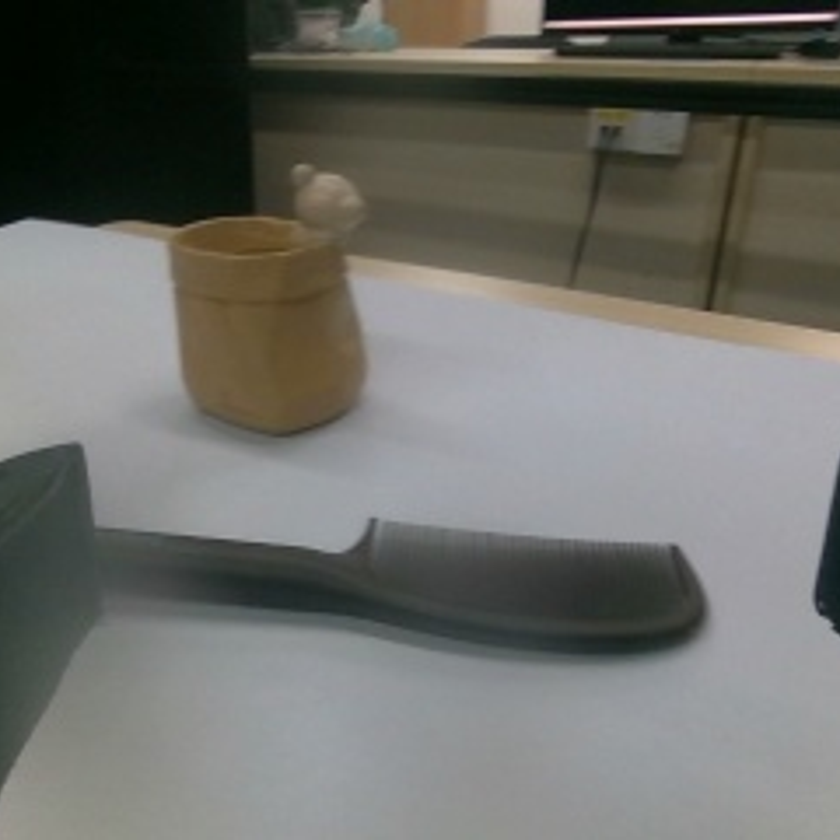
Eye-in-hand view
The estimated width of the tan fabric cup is eight centimetres.
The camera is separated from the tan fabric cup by thirty centimetres.
